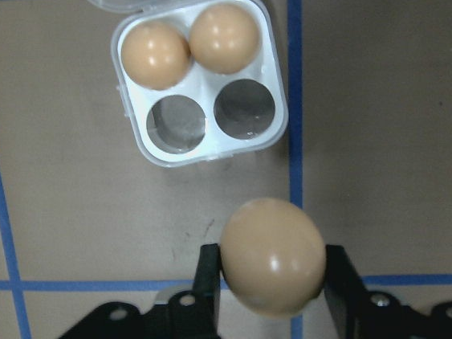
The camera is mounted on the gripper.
The brown egg at (274, 252) is roughly 0.039 meters across.
